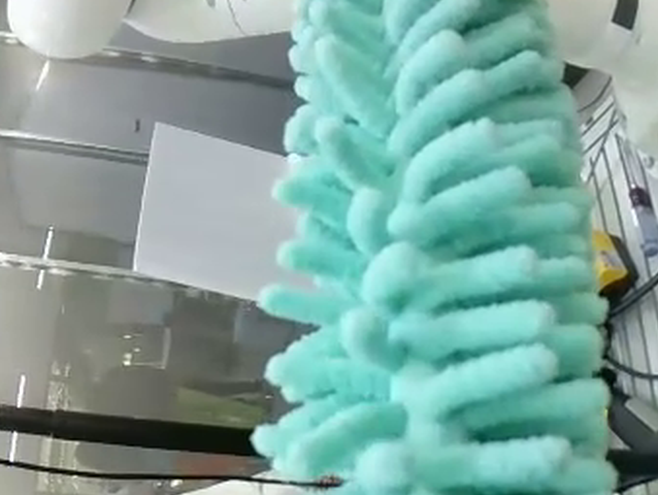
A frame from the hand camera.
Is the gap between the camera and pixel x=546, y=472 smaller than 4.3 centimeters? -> no
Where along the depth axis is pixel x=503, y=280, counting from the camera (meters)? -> 0.099 meters
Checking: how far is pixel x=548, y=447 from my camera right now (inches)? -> 3.5 inches
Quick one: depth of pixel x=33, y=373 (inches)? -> 99.7 inches
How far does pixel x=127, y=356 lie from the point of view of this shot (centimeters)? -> 272.1 centimeters
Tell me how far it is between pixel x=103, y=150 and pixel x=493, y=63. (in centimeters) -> 312.6 centimeters
